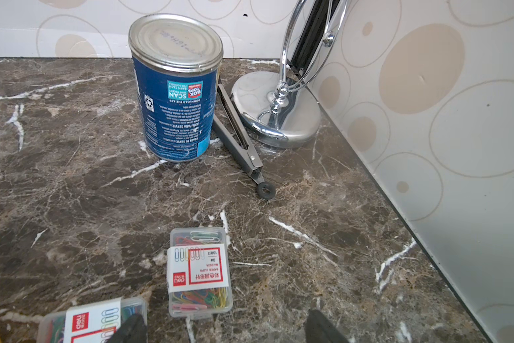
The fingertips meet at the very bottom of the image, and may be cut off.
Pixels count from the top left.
The chrome hook stand near (278,110) lies to the gripper's right.
From the hand camera's perspective, the blue-labelled tin can near (175,44) is offset from the gripper centerline by 4.4 in up.
With respect to the fingers, the blue-labelled tin can near (175,44) is located on the left.
